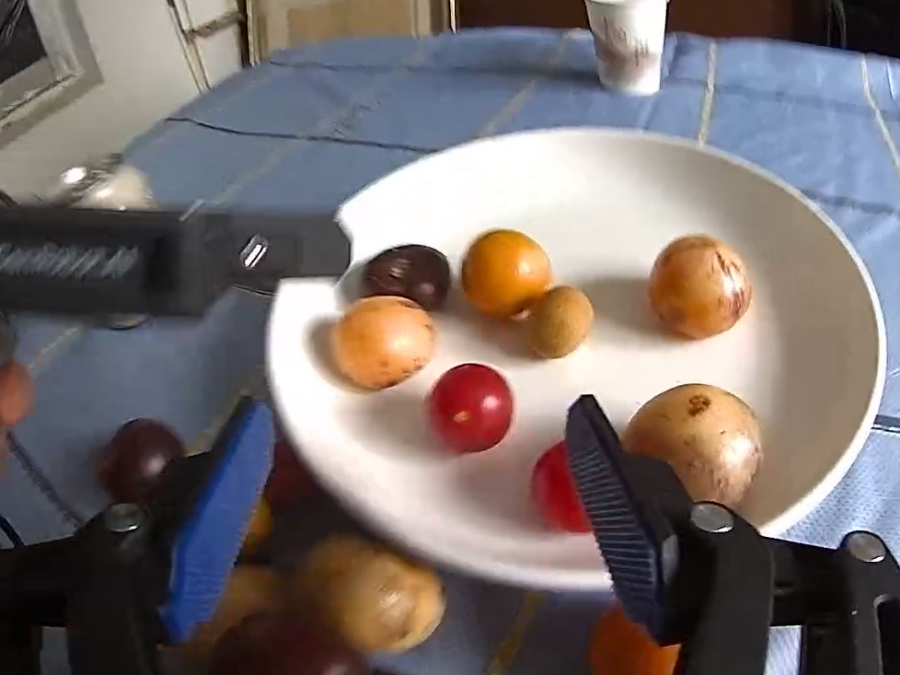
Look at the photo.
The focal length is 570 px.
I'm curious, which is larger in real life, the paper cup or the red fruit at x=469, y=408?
The paper cup
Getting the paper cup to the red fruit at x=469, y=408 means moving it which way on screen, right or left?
Left
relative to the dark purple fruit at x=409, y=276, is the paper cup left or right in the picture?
Right
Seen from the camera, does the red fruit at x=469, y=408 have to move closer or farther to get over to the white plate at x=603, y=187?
Farther
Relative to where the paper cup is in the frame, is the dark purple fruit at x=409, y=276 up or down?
Down
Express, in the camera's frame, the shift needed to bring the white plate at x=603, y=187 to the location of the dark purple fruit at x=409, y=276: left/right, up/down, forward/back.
0.11m to the left; 0.05m down; 0.05m back
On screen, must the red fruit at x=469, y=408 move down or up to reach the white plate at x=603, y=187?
Up
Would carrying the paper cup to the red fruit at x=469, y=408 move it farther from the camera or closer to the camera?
Closer
